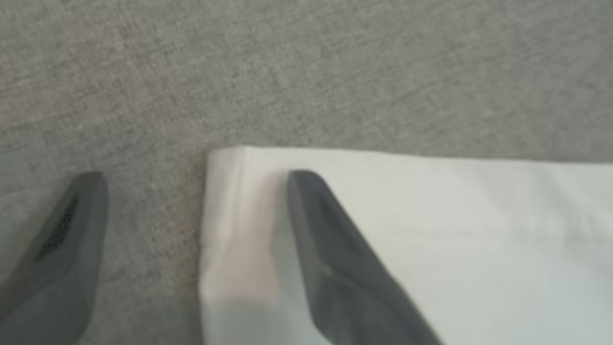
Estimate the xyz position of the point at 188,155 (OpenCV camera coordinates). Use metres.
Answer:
(-0.025, -0.003, 0.107)

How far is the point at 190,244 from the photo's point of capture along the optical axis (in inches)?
4.03

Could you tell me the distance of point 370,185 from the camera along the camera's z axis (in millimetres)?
124

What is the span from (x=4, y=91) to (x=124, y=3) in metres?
0.033

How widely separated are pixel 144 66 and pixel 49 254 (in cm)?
4.6

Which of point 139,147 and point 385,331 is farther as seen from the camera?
point 139,147

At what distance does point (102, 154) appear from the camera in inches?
3.89

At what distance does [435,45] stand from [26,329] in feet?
0.397

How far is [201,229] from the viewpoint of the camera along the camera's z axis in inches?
4.10

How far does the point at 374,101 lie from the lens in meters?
0.132

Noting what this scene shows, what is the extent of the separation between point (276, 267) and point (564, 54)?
10.9 cm

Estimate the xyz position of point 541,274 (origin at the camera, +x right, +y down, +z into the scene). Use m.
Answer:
(0.054, 0.024, 0.132)

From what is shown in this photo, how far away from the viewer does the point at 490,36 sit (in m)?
0.154

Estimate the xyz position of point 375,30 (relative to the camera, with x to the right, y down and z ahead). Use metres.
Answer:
(0.018, -0.037, 0.138)

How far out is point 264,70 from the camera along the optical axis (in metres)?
0.120

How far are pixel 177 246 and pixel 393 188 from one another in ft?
0.175

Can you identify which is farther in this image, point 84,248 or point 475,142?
point 475,142

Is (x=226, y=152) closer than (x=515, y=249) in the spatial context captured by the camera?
Yes

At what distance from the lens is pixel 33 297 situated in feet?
0.241

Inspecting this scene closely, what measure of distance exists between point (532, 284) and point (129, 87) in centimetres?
10.3

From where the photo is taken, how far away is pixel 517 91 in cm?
15.1

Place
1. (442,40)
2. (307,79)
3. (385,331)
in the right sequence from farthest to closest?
(442,40) → (307,79) → (385,331)

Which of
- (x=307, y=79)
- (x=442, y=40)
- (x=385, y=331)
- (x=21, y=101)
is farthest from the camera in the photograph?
(x=442, y=40)
